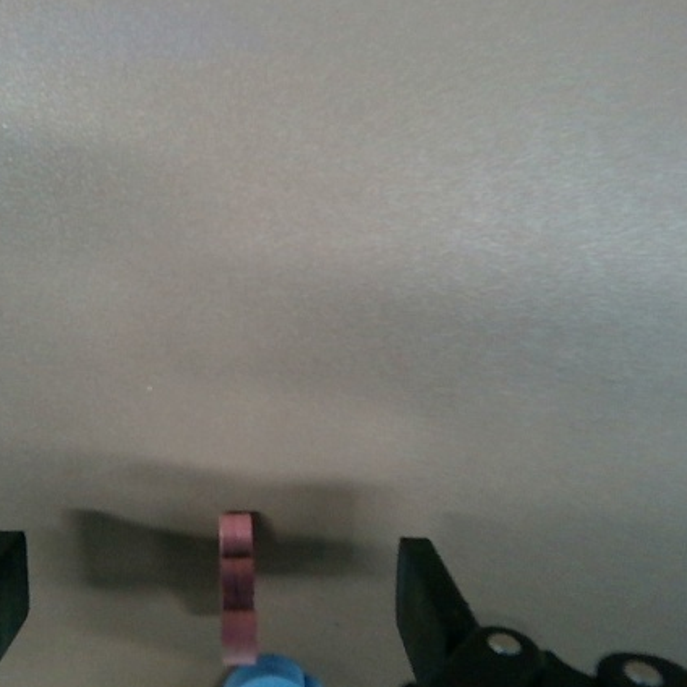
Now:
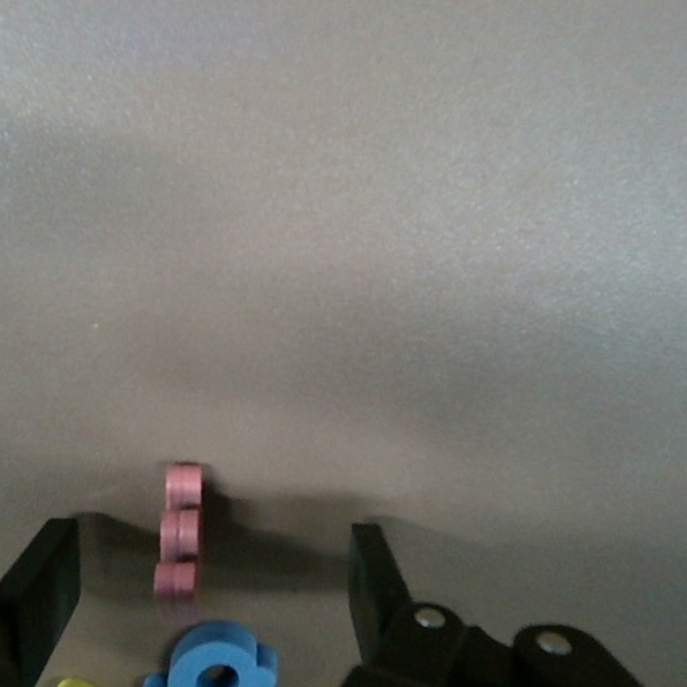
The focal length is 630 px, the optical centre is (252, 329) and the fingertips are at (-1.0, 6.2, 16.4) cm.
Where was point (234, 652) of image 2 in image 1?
[283, 684]
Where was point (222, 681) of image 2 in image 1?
out of view
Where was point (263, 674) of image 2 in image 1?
out of view
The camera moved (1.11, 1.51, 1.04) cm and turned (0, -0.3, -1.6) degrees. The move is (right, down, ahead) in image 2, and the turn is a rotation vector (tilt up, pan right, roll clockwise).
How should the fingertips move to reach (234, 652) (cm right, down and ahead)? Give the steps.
Same point in image 1: (283, 684)
Lens distortion: small
With the camera's turn undone = (283, 684) rotated by (0, 0.3, 1.6) degrees = (276, 685)
Parallax in x = 276 - 234 = 42 px
Pixels from centre = 276 - 252 = 24 px
Depth = (focal length * move right - pixels from centre * move ahead) / parallax = (630 * 1.11 - 24 * 1.04) / 42 = (699.3 - 24.96) / 42 = 674.34 / 42 = 16.1 cm
Right of the camera = (x - centre x) * depth / focal length = (234 - 252) * 16.1 / 630 = -0.5 cm
Down from the camera = (y - centre y) * depth / focal length = (652 - 329) * 16.1 / 630 = 8.3 cm
Offset = (right, down, depth) - fingertips = (-0.5, 8.3, 16.1) - (-1.0, 6.2, 16.4) = (0.5, 2.1, -0.3) cm
Between the fingers? no
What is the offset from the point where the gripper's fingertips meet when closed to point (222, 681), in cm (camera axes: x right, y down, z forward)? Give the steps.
Same point in image 1: out of view, so can't triangulate
Depth by eye: about 16.2 cm
Right of the camera = (x - centre x) * depth / focal length = (222 - 252) * 16.2 / 630 = -0.8 cm
Down from the camera = (y - centre y) * depth / focal length = (681 - 329) * 16.2 / 630 = 9.1 cm
Offset = (right, down, depth) - fingertips = (-0.8, 9.1, 16.2) - (-1.0, 6.2, 16.4) = (0.2, 2.9, -0.2) cm
Between the fingers? no
